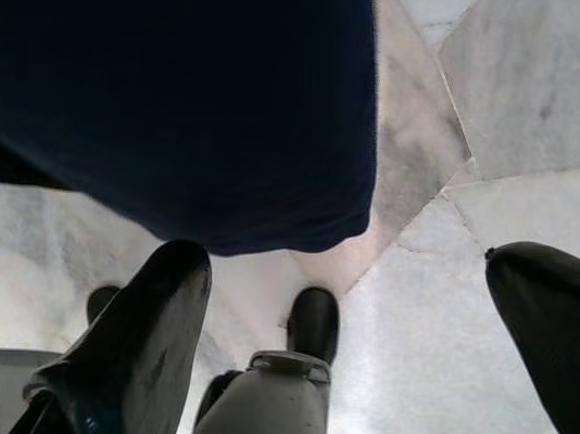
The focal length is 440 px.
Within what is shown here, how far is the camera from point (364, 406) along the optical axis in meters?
0.596

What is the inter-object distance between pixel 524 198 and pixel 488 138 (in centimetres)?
9.3

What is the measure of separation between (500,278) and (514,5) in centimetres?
63.5

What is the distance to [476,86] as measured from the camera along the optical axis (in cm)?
59.5

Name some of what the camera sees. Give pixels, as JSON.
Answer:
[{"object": "navy garment", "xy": [151, 86]}]

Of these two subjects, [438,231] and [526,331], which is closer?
[526,331]

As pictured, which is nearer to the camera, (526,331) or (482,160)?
(526,331)

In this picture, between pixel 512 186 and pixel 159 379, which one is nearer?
pixel 159 379

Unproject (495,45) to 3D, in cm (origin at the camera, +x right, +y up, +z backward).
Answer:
(27.8, 23.2, -59.5)

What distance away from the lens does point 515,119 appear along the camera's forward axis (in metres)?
0.591

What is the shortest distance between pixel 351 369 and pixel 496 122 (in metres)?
0.389

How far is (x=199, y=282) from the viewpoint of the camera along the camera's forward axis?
9.4 centimetres

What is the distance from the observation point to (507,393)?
22.99 inches

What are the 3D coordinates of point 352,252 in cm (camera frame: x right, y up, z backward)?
(8.5, -4.8, -60.0)

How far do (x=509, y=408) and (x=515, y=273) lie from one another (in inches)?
23.75

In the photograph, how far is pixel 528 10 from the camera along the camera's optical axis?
0.594 meters

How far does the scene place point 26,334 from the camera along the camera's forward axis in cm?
63.1

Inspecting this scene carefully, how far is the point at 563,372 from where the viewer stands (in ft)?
0.260
